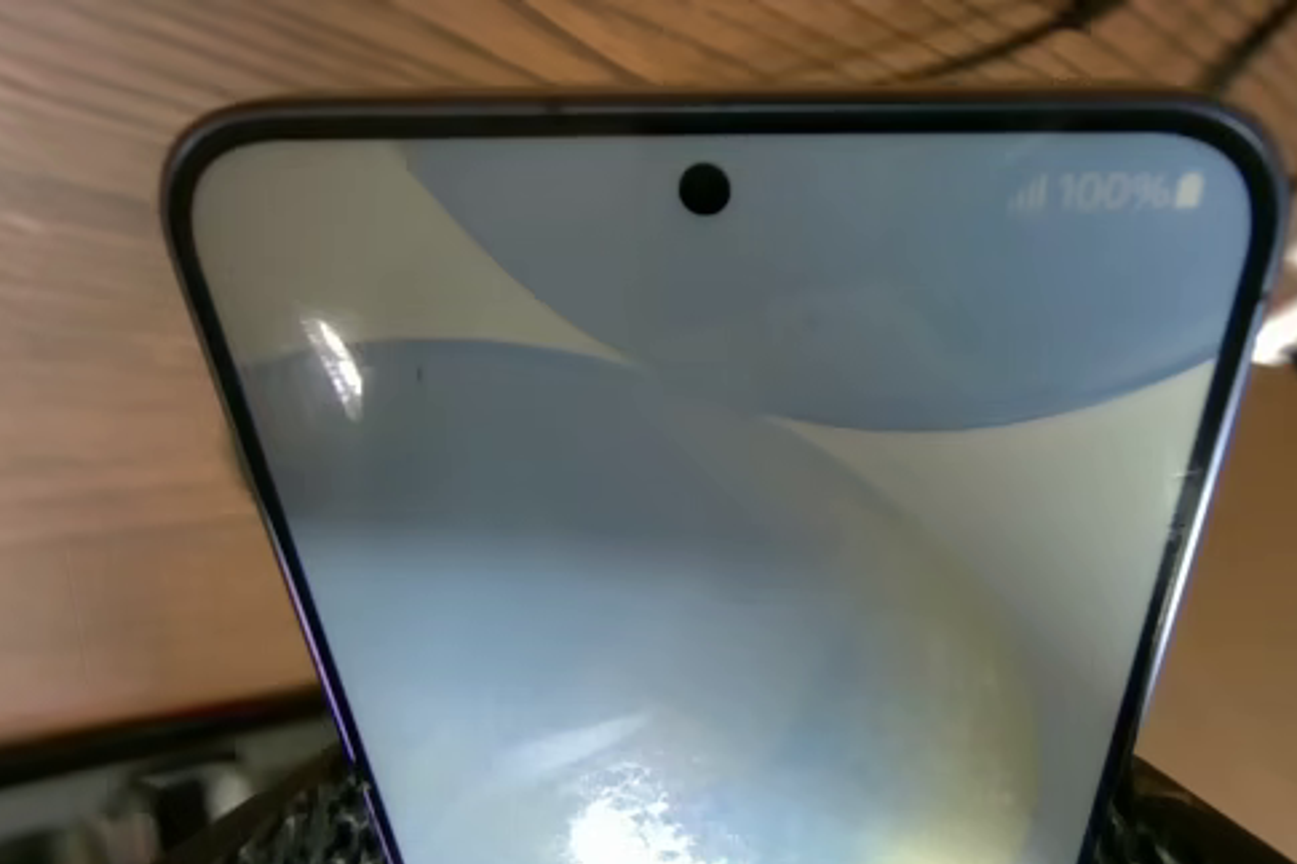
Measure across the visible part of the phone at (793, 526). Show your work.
Actual size ~ 7.4 cm
Edges: (268, 526), (1196, 526)
Apparent size = 1196 - 268 = 928 px
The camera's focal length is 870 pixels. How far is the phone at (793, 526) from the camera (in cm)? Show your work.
Depth = focal length * actual size / apparent size = 870 * 7.4 / 928 = 6.9 cm
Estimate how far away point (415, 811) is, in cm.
8.8
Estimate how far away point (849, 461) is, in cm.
6.6
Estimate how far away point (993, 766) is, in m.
0.081
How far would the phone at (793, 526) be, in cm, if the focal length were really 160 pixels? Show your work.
Depth = focal length * actual size / apparent size = 160 * 7.4 / 928 = 1.3 cm
